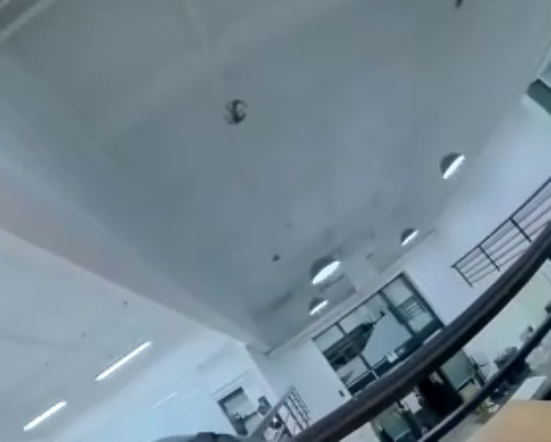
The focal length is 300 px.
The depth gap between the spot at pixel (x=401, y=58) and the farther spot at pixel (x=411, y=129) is 1.30m.
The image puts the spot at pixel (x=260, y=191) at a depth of 4.09m.
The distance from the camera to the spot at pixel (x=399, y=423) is 5.86m.
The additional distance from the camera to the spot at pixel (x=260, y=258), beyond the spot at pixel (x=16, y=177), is 4.38m.
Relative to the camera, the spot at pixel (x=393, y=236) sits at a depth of 7.39m.
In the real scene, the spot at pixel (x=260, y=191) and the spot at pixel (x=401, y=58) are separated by 2.63m, point to point.
